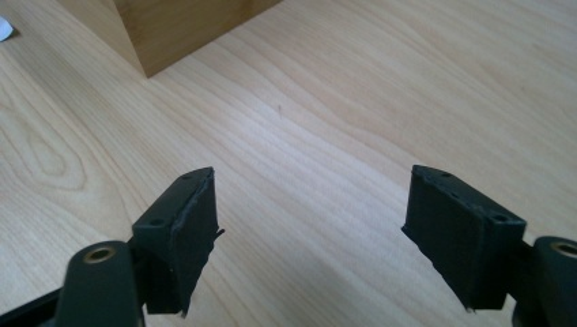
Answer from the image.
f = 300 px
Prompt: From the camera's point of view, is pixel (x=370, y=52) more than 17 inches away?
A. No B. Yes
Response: A.

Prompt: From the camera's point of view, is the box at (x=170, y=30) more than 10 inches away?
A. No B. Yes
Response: A.

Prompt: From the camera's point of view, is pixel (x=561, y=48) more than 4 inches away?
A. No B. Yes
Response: B.

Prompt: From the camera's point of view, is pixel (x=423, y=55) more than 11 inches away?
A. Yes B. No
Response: B.

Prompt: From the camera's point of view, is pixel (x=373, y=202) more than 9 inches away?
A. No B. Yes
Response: A.

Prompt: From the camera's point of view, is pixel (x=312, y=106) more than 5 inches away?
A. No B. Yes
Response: B.

